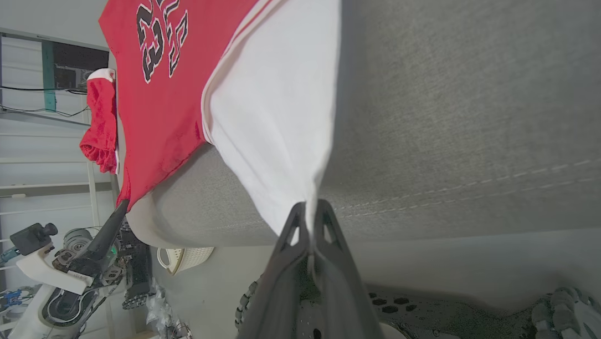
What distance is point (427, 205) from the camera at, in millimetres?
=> About 116 mm
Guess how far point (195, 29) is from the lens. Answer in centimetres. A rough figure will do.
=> About 21 cm
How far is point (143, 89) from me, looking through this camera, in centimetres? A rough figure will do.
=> About 32 cm
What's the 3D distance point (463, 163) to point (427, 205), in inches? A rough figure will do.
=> About 1 in
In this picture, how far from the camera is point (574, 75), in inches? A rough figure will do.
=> About 3 in
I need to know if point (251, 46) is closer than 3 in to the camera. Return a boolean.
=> False
